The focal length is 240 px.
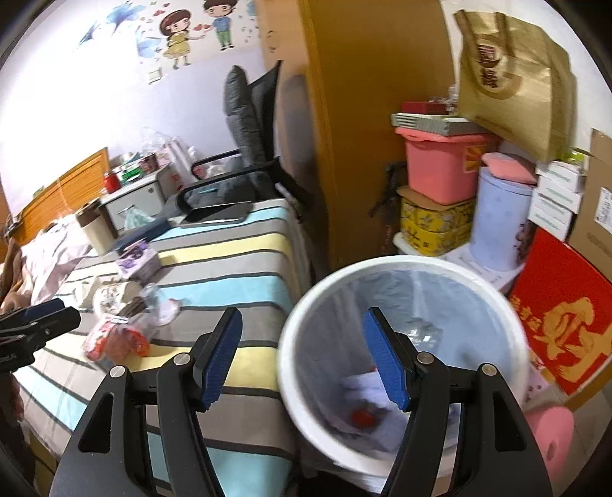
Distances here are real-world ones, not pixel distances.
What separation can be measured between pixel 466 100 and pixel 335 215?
20.42 inches

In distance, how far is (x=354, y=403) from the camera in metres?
0.253

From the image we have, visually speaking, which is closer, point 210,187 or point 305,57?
point 305,57

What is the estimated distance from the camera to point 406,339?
85 millimetres

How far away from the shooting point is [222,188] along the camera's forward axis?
0.605 m

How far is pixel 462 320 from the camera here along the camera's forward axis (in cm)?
22.5

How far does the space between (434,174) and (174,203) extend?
33.51 inches

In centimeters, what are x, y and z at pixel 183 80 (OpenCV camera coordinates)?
(-64.7, -96.1, 93.0)

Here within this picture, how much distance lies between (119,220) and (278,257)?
0.918 m

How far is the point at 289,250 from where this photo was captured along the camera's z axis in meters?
0.361

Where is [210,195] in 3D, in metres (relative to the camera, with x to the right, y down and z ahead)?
(-0.308, -0.199, 0.752)

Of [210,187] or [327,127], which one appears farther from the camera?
[210,187]

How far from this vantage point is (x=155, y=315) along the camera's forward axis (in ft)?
0.813

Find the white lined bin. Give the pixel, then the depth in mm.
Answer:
(302, 306), 228 mm

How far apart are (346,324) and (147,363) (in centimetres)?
23.6

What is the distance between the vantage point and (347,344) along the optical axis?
27.8cm

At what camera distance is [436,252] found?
630 mm

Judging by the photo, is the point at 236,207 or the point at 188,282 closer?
the point at 188,282
